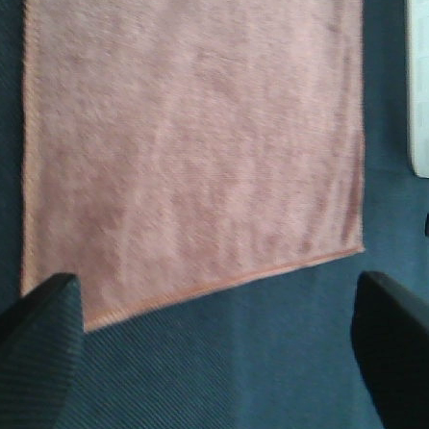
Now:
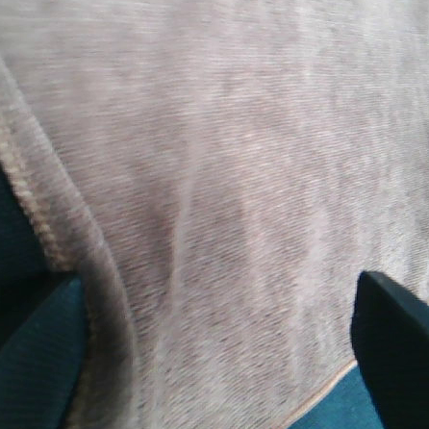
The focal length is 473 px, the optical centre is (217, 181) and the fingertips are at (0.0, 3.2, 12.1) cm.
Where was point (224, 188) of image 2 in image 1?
[190, 118]
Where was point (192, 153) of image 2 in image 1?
[174, 88]
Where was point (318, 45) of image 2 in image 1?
[259, 51]
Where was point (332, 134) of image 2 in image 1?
[262, 113]
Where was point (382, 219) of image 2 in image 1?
[291, 186]
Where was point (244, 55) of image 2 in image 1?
[212, 40]
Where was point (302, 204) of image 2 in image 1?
[238, 150]
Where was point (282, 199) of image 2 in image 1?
[225, 141]
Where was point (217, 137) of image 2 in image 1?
[190, 85]
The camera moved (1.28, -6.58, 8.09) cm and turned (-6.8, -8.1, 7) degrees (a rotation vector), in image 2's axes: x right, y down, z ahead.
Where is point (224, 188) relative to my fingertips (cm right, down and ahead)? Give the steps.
In image 1: (190, 118)
Lens distortion: small
Corrected for the turn = (190, 118) rotated by (6.8, 8.1, -7) degrees = (246, 59)
Parallax in y = 59 - 188 = -129 px
Pixels from centre = 59 - 181 = -122 px
Depth = (focal length * move down - pixels from centre * move ahead) / parallax = (473 * (-6.58) - (-122) * 8.09) / (-129) = (-3112.34 - (-986.98)) / (-129) = -2125.36 / (-129) = 16.5 cm
Right of the camera = (x - centre x) * depth / focal length = (224 - 217) * 16.5 / 473 = 0.2 cm
Down from the camera = (y - centre y) * depth / focal length = (188 - 181) * 16.5 / 473 = 0.2 cm
From the fingertips = (right, down, depth) - fingertips = (0.2, 0.2, 16.5) - (0.0, 3.2, 12.1) = (0.2, -3.0, 4.4) cm
Between the fingers? no
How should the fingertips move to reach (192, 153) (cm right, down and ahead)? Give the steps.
In image 1: (174, 88)
Lens distortion: small
Corrected for the turn = (174, 88) rotated by (6.8, 8.1, -7) degrees = (226, 31)
Parallax in y = 31 - 153 = -122 px
Pixels from centre = 31 - 181 = -150 px
Depth = (focal length * move down - pixels from centre * move ahead) / parallax = (473 * (-6.58) - (-150) * 8.09) / (-122) = (-3112.34 - (-1213.5)) / (-122) = -1898.84 / (-122) = 15.6 cm
Right of the camera = (x - centre x) * depth / focal length = (192 - 217) * 15.6 / 473 = -0.8 cm
Down from the camera = (y - centre y) * depth / focal length = (153 - 181) * 15.6 / 473 = -0.9 cm
From the fingertips = (right, down, depth) - fingertips = (-0.8, -0.9, 15.6) - (0.0, 3.2, 12.1) = (-0.8, -4.1, 3.5) cm
Between the fingers? no
